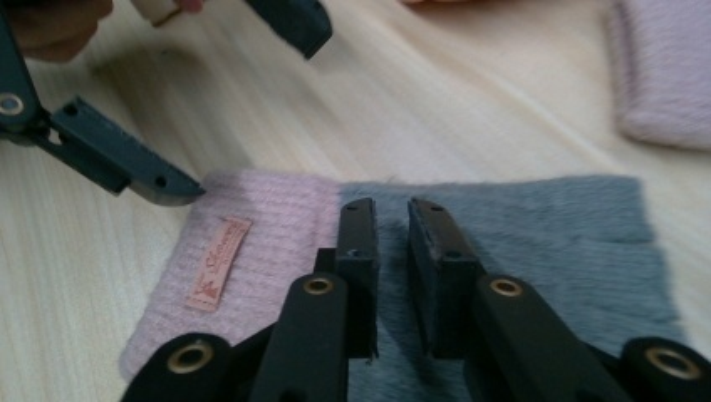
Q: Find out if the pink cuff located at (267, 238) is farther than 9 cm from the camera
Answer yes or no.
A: yes
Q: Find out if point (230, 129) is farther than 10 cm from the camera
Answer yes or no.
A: yes
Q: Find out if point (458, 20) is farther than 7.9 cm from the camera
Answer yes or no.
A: yes
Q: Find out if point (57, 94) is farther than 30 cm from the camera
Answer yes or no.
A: no
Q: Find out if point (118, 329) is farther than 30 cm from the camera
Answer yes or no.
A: no
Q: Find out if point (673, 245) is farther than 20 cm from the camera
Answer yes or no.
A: no
